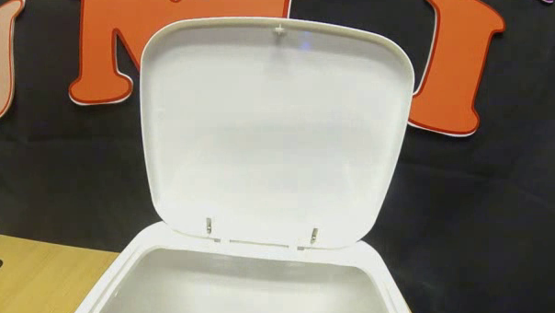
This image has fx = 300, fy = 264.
Q: Please verify whether the lens is less than 20cm from pixel (413,211). Write 1 for yes and 0 for no.
A: 0
Q: what is distance of pixel (455,143) to the camera
A: 42.2cm
Q: the depth at pixel (149,20)?
A: 33.2cm
Q: what depth is pixel (130,183) at
A: 45.6cm
Q: Checking: how far is pixel (338,204) from my camera right now?
A: 21.7cm
